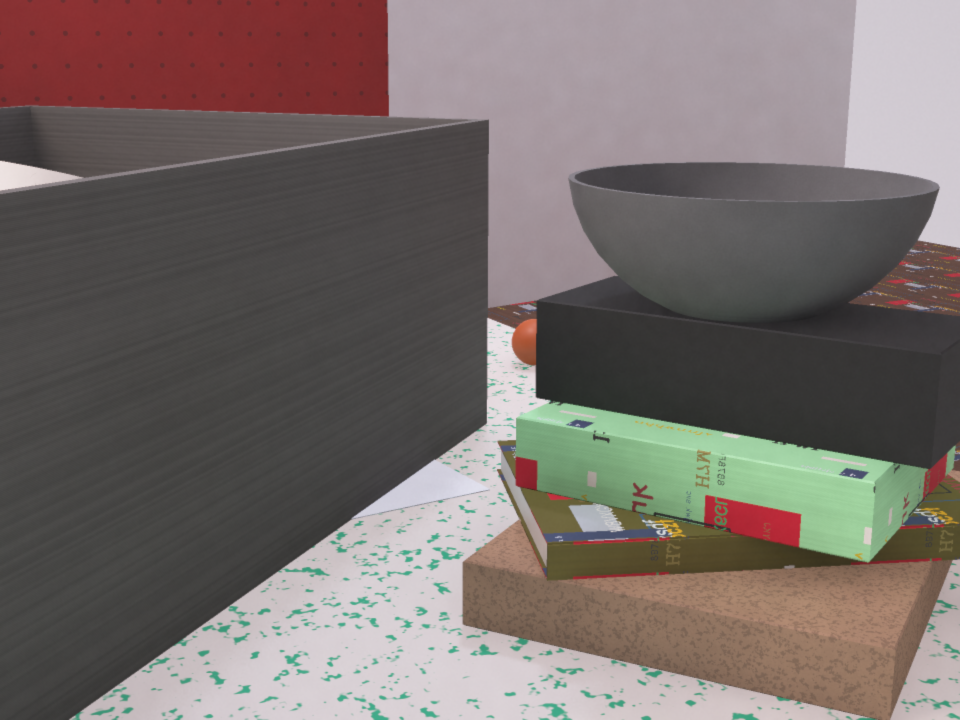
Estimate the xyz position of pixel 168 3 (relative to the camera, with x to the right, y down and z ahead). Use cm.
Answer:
(-32.5, -37.1, 135.7)

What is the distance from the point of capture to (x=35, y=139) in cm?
104.6

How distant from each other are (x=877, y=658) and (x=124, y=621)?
32.2 centimetres

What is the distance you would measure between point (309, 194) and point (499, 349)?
515 millimetres

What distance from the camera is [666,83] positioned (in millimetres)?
4924

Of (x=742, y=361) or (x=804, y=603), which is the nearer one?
(x=804, y=603)

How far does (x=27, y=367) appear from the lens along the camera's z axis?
498 mm

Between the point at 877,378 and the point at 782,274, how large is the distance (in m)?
0.06

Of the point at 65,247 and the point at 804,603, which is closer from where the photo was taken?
the point at 65,247

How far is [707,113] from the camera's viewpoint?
5.10 meters

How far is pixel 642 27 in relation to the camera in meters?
4.79

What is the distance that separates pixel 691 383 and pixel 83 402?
0.29 metres

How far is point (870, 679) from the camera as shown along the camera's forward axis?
0.54m

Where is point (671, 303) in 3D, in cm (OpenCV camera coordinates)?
(9.2, -2.7, 62.7)

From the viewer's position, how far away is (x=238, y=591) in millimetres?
657

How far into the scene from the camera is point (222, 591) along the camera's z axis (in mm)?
643

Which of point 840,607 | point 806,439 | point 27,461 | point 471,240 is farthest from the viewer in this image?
point 471,240

